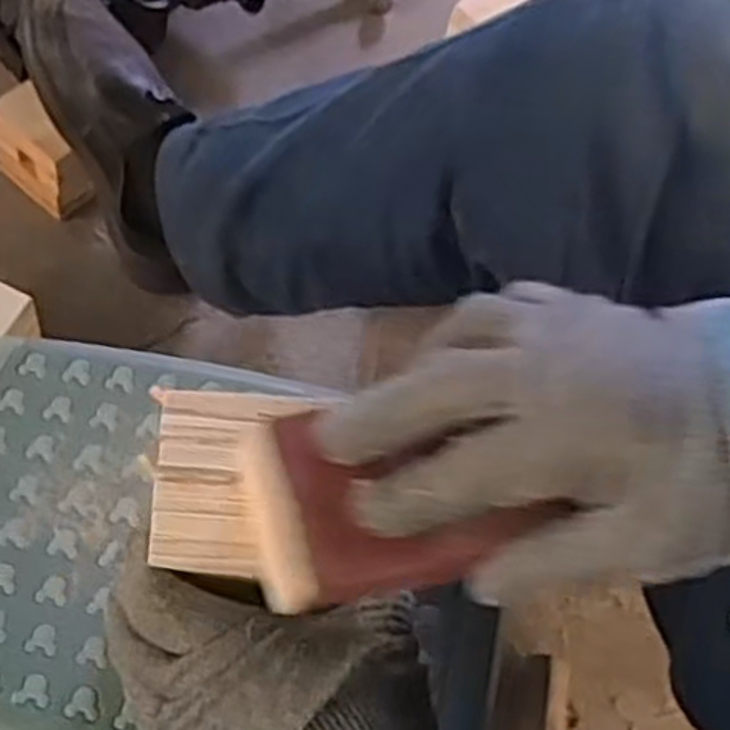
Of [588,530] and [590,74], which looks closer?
[588,530]

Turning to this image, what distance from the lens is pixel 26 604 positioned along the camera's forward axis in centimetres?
46.2

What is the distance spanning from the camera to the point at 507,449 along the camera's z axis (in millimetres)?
354

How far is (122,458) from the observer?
1.669ft

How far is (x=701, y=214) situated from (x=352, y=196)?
0.219 metres

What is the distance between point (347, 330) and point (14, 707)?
0.539 metres

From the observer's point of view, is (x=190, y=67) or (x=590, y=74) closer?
(x=590, y=74)

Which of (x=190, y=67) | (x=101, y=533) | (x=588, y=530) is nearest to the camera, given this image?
(x=588, y=530)

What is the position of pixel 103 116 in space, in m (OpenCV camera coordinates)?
(-0.220, -0.206, 0.839)

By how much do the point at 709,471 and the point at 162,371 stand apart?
11.67 inches

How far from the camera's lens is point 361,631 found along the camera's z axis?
405 millimetres

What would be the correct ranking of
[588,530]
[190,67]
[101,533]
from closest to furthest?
[588,530], [101,533], [190,67]

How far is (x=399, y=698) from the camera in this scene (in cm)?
38.8

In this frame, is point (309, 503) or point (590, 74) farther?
point (590, 74)

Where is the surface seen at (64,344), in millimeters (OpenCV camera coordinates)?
(-165, -11, 540)

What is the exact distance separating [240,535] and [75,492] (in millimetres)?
135

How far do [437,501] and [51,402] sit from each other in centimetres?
24.8

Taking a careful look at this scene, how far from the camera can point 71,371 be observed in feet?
1.733

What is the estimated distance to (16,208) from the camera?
37.15 inches

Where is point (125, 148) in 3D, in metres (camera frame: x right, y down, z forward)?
(-0.200, -0.178, 0.837)

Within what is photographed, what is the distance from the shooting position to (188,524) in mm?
401

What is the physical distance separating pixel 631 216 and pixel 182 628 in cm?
28.3

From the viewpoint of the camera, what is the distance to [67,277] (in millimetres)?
927
